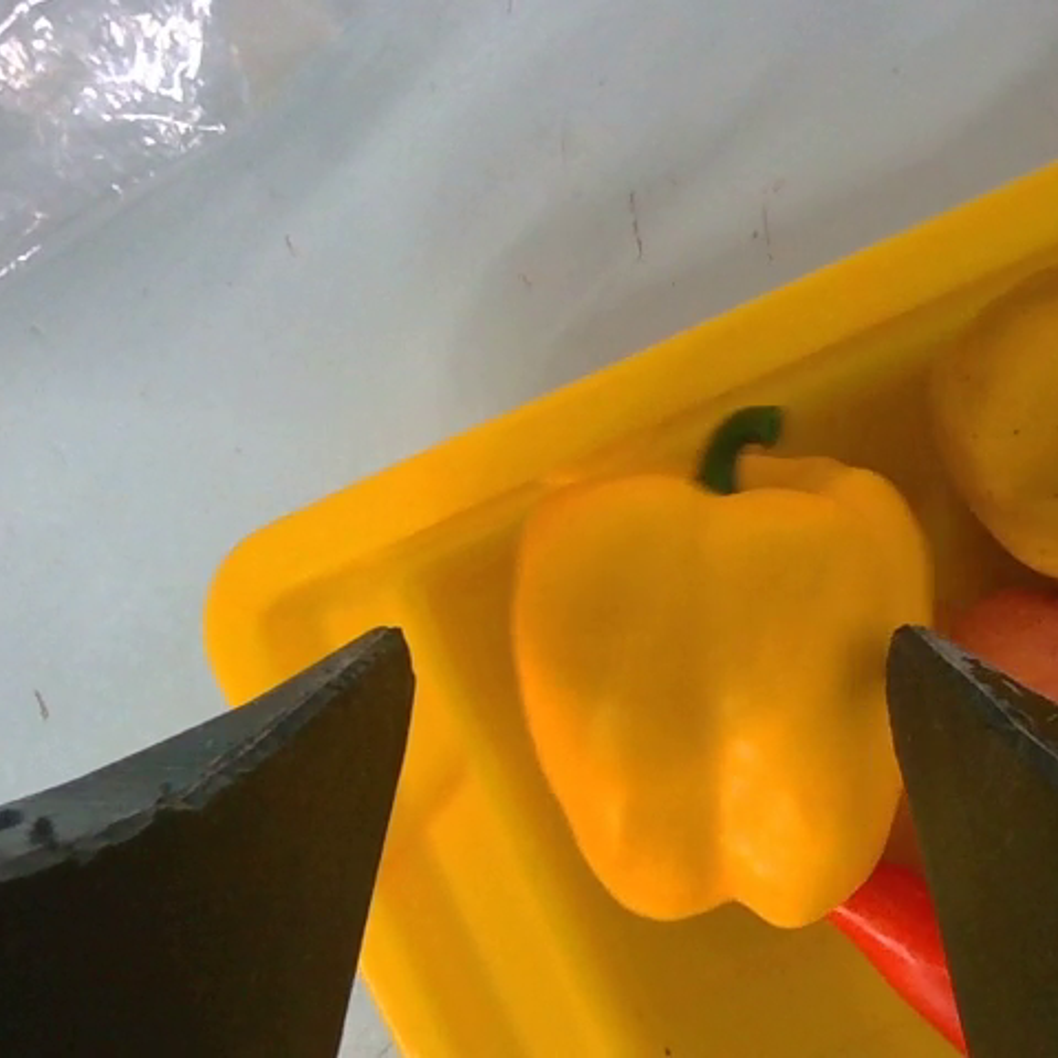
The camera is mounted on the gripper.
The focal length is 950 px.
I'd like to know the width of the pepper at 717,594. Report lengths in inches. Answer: Around 2.2 inches, I'd say.
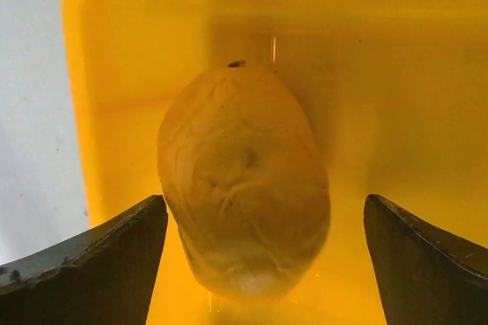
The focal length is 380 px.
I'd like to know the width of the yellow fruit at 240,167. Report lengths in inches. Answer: Around 2.2 inches, I'd say.
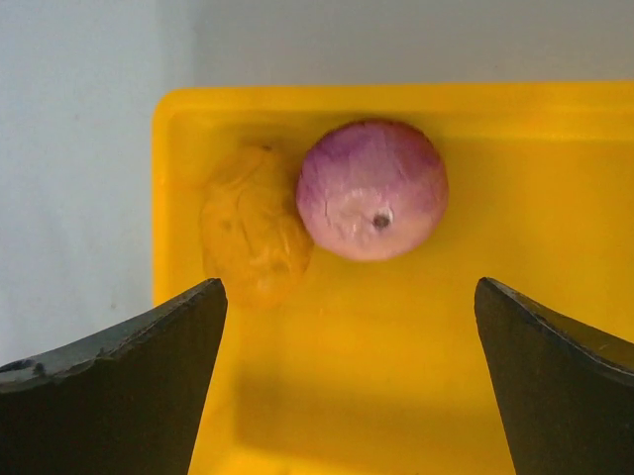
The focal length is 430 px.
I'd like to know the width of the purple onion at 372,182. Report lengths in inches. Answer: Around 2.8 inches, I'd say.
